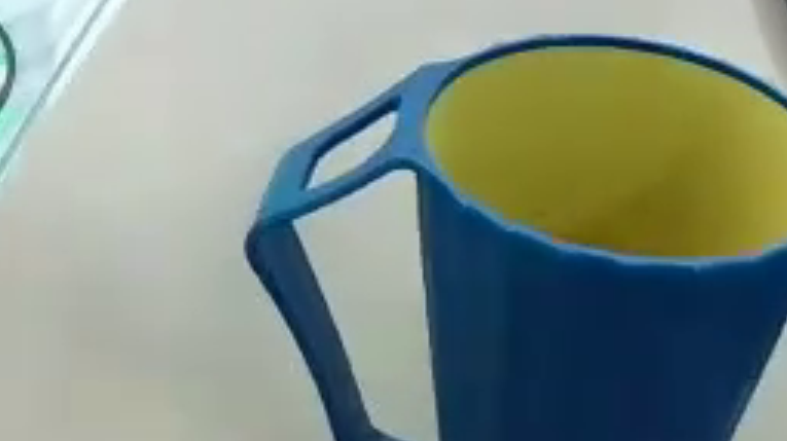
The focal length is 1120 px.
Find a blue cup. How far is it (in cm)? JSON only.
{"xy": [594, 362], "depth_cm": 18.7}
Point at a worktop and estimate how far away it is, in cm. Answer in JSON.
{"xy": [84, 362], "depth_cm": 30.5}
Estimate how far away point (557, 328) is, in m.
0.182
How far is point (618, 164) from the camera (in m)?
0.239
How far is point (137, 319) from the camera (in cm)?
31.9
